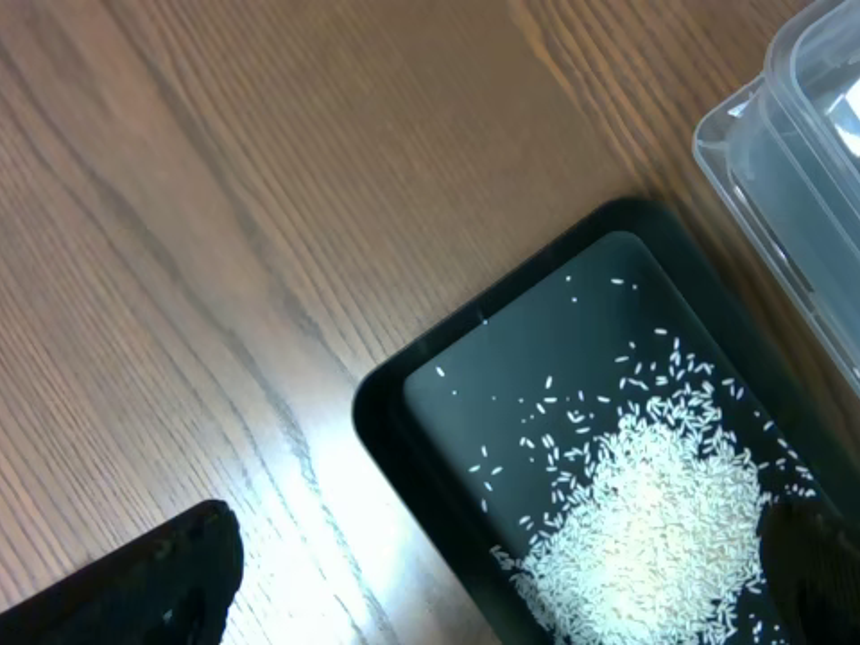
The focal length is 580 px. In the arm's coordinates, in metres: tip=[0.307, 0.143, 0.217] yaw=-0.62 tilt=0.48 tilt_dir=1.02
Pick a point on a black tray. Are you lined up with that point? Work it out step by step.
Black tray: pixel (448, 400)
Spot straight below the gripper: (506, 396)
Error right in the image ≈ -0.032 m
Error up in the image ≈ -0.003 m
Image right, in the arm's axes = (cos(yaw), sin(yaw)) = (cos(-0.62), sin(-0.62)) = (0.814, -0.581)
Image up, in the arm's axes = (-sin(yaw), cos(yaw)) = (0.581, 0.814)
Move = error right · image right + error up · image up = -0.032 · (0.814, -0.581) + (-0.003) · (0.581, 0.814) = (-0.028, 0.016) m
Target = tip + move = (0.307, 0.143) + (-0.028, 0.016) = (0.279, 0.159) m
Length of the move = √((-0.028)² + 0.016²) = 0.032 m
Lined up (within 0.02 m)? 0.032 ≥ 0.02, so no
